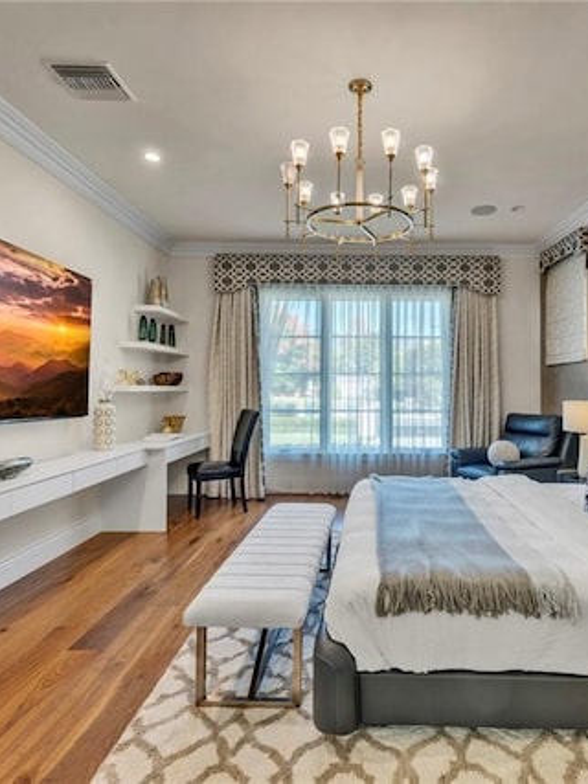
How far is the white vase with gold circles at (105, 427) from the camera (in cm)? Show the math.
Edge pixels: (104, 398), (104, 449)
True size ≈ 40.6 cm
Apparent size = 449 − 398 = 51 px
Focal length ≈ 480 px
Depth = focal length × true size / apparent size = 480 × 40.6 / 51 = 382.1 cm
